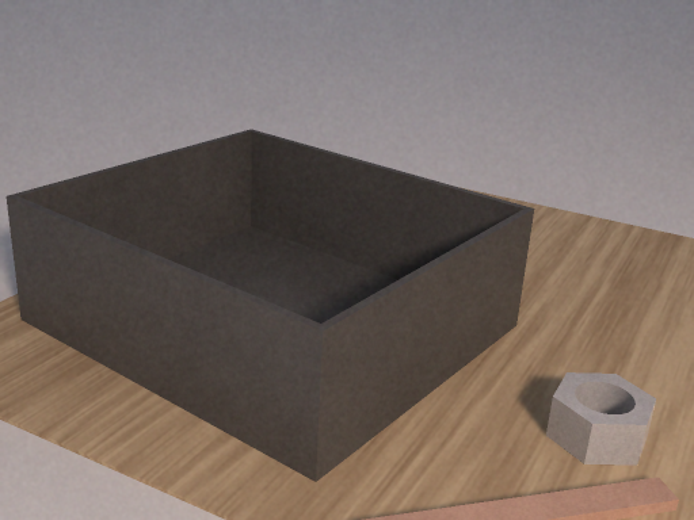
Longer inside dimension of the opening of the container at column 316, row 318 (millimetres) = 124
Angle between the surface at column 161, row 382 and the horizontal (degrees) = 90
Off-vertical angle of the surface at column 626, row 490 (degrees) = 90
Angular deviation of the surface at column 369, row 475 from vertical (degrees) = 90
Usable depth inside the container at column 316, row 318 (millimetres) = 42
